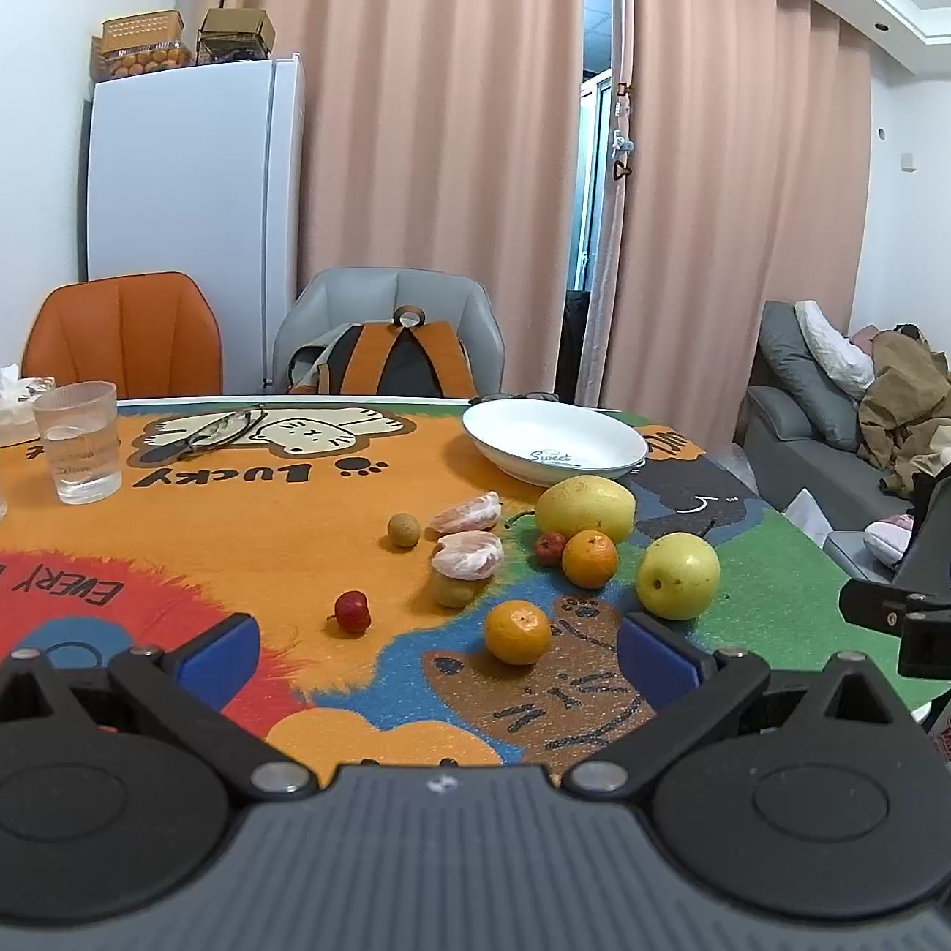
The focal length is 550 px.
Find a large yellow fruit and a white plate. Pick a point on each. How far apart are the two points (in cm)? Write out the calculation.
Large yellow fruit: pixel (586, 503), depth ≈ 40.1 cm
White plate: pixel (546, 444), depth ≈ 61.7 cm
Gap in the image plane ≈ 6.3 cm
Depth gap = 61.7 − 40.1 = 21.6 cm
Straight-line distance = √(gap in the image plane² + depth gap²) = √(6.3² + 21.6²) = 22.5 cm
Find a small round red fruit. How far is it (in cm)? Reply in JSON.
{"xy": [350, 609], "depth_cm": 31.8}
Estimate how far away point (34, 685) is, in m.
0.071
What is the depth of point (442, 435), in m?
0.636
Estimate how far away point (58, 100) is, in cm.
75.6
